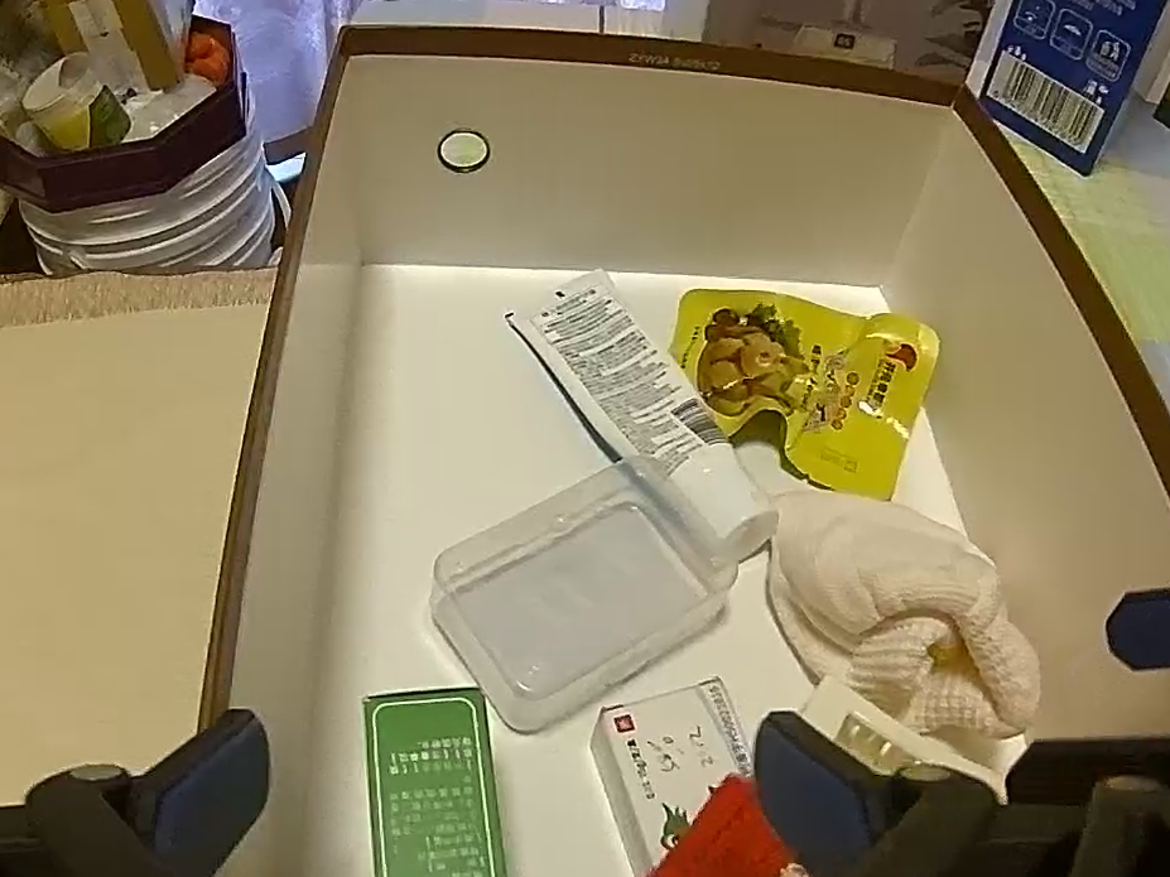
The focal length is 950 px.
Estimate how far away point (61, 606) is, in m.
0.60
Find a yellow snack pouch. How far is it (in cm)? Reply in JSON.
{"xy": [804, 380], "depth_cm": 34.6}
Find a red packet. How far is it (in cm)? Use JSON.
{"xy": [727, 866], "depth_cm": 21.5}
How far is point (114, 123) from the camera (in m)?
0.82
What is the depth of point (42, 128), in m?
0.79
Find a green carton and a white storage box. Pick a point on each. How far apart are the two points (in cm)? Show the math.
Green carton: pixel (442, 834), depth ≈ 20.6 cm
White storage box: pixel (287, 329), depth ≈ 22.5 cm
Gap across the image ≈ 12.5 cm
Depth gap = 22.5 − 20.6 = 1.9 cm
Straight-line distance = √(gap across the image² + depth gap²) = √(12.5² + 1.9²) = 12.6 cm
